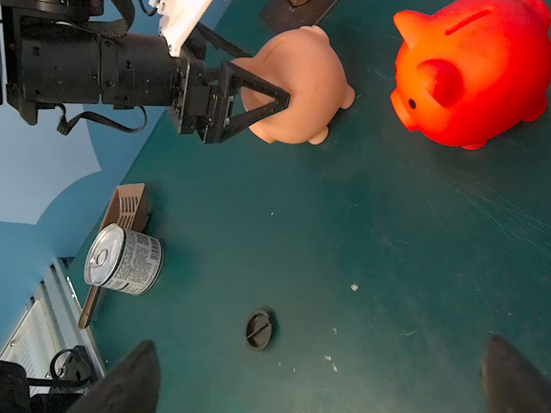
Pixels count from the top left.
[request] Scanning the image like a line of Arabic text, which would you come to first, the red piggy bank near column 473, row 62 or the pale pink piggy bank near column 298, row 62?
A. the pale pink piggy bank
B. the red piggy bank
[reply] B
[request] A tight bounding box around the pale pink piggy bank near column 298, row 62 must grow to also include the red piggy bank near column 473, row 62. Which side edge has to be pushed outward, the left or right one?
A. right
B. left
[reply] A
